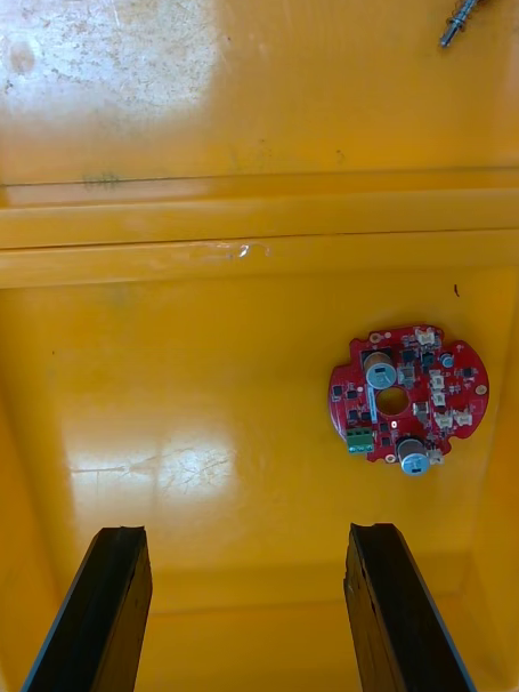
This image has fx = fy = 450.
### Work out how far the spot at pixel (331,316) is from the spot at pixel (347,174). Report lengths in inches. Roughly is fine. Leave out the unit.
3

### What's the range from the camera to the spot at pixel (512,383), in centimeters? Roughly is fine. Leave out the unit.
27

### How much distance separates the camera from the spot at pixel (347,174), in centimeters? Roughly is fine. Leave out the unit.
22

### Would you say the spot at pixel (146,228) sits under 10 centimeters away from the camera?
no

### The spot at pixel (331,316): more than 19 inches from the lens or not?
no

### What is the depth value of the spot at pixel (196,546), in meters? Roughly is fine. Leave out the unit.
0.32

